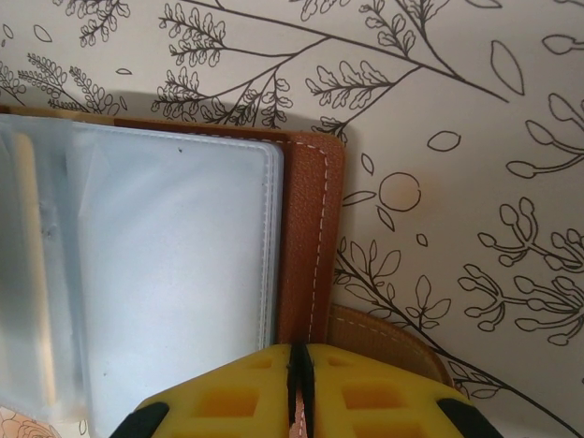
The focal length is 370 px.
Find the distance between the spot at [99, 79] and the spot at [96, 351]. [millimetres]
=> 79
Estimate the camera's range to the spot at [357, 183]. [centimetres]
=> 8
